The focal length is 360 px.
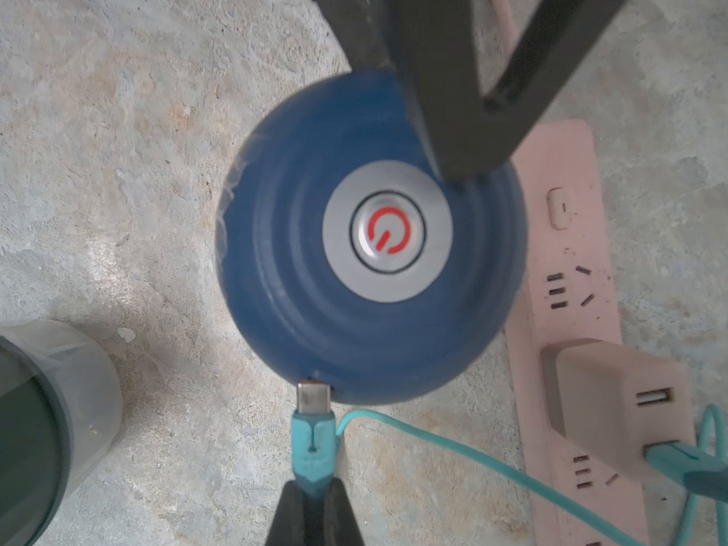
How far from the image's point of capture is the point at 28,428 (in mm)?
102

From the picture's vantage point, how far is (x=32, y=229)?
0.544 feet

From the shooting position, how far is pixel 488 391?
21.5cm

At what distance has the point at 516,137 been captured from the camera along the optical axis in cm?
7.3

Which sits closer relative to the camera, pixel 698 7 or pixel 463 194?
pixel 463 194

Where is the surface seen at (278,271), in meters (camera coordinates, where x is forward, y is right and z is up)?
(0.080, -0.020, 0.000)

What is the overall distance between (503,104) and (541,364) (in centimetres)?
15.4

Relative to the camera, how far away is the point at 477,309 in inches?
3.56

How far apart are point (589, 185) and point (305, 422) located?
0.18 metres

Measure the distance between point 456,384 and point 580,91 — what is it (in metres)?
0.17

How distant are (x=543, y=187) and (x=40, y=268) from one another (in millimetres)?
259

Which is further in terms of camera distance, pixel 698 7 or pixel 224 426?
pixel 698 7

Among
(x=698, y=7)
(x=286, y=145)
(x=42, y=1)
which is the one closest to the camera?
(x=286, y=145)

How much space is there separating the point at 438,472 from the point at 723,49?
27.9cm

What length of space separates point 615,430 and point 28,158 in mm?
292

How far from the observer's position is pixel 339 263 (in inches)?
3.22

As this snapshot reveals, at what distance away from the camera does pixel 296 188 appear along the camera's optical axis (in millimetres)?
80

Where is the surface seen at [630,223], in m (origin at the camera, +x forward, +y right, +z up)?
(0.235, 0.150, 0.025)

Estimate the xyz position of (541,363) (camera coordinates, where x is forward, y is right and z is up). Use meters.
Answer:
(0.191, 0.085, -0.042)

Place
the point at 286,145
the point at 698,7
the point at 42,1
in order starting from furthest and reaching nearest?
the point at 698,7 → the point at 42,1 → the point at 286,145

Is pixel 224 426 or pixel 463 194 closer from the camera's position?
pixel 463 194

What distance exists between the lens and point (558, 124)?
0.19 meters

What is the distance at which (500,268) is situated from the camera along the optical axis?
92 millimetres
